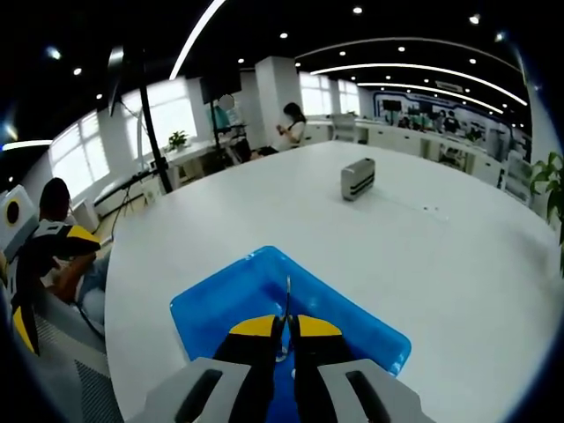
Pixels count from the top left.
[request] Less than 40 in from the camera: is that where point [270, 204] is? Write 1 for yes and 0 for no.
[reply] 1
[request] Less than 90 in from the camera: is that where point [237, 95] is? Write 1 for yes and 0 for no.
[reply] 0
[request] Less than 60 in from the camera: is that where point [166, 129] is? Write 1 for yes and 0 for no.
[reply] 0
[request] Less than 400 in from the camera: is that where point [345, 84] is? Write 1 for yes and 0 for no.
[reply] 1
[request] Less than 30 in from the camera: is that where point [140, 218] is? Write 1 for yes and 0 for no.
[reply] 1
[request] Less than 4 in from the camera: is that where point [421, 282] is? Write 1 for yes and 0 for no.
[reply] 0
